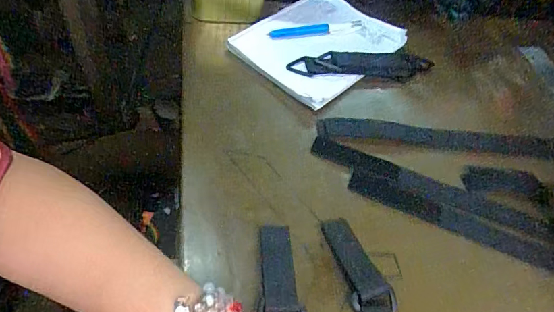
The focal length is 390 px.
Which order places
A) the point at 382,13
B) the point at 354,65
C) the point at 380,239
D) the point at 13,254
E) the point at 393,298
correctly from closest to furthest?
the point at 13,254
the point at 393,298
the point at 380,239
the point at 354,65
the point at 382,13

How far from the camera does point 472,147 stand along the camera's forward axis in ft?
1.436

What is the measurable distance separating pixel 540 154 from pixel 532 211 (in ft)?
0.273

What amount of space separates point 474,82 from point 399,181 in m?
0.199

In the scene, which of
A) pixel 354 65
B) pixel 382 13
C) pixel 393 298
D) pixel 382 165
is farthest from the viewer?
pixel 382 13

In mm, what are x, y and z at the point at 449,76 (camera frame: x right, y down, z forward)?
(221, -101, 503)

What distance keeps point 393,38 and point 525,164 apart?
21.8 cm

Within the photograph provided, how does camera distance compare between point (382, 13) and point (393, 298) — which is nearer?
point (393, 298)

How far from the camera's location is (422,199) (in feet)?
1.290

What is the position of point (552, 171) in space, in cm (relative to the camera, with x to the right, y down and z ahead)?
(29.9, 1.7, 42.5)

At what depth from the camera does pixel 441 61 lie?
1.679 ft

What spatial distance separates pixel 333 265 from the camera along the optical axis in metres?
0.337

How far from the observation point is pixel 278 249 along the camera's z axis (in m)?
0.346

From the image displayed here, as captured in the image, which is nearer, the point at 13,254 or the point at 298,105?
the point at 13,254

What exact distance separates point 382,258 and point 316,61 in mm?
241

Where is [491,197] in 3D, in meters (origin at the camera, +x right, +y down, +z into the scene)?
(0.220, 0.043, 0.402)

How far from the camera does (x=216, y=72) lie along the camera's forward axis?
48.6cm

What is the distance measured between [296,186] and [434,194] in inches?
5.57

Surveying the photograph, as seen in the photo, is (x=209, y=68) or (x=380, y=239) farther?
(x=209, y=68)

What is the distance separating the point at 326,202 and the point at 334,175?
33mm

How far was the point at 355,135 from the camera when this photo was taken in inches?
16.72

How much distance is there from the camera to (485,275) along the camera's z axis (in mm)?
356

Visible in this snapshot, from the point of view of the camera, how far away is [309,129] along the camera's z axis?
425mm
